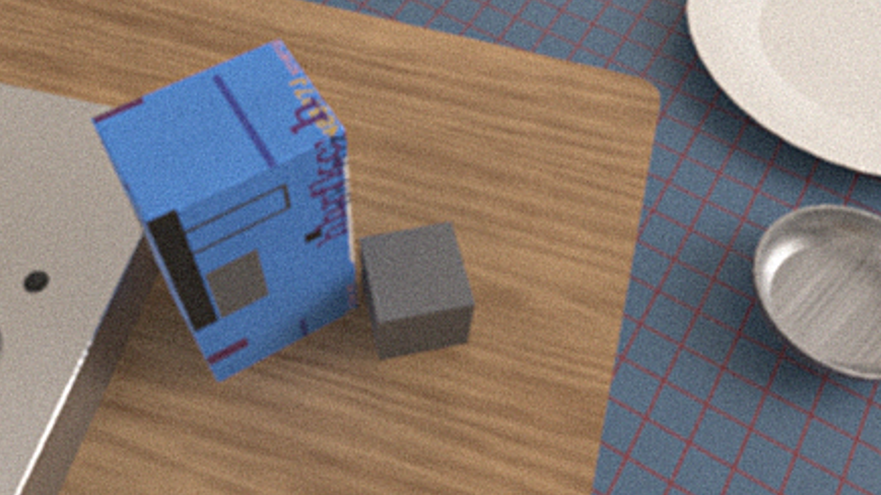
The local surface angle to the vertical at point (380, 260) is 90°.
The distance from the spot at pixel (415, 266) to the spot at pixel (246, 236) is 9.0 cm.
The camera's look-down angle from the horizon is 60°.
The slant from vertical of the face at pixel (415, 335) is 0°.
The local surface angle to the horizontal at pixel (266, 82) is 0°.
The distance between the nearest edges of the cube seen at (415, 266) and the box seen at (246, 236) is 0.5 cm.
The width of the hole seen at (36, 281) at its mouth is 1.1 cm.
